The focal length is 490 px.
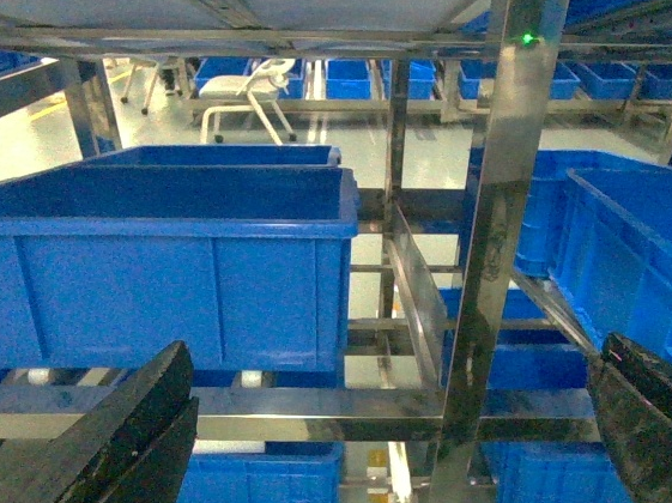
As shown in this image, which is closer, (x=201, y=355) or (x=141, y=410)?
(x=141, y=410)

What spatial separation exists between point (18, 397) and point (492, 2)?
557 mm

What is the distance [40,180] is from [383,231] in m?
0.696

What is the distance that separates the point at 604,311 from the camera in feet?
1.811

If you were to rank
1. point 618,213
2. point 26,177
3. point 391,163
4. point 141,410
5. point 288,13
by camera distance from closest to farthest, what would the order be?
point 141,410 < point 288,13 < point 618,213 < point 26,177 < point 391,163

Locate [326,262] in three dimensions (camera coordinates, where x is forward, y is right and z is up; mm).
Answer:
(470, -9, -11)

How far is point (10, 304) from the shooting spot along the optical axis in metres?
0.498

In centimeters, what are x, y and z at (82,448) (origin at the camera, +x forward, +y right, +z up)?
(7.3, -3.8, -2.9)

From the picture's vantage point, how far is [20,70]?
3.013ft

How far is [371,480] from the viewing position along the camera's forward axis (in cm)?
101.9

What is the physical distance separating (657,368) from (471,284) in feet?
1.000

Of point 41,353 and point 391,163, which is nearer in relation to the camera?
point 41,353

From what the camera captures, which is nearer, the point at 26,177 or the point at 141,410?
the point at 141,410

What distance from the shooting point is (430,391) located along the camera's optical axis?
19.55 inches

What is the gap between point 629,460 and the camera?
3.38 inches

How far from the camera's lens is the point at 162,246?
1.527ft

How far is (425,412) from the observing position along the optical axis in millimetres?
475

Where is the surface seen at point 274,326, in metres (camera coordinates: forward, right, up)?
(0.497, -0.062, -0.076)

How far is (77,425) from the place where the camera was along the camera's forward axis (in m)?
0.078

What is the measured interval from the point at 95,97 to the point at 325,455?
2.830 feet

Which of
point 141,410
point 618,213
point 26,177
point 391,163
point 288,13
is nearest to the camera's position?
point 141,410

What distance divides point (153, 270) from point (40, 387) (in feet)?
0.595

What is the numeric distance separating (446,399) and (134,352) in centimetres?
32.3
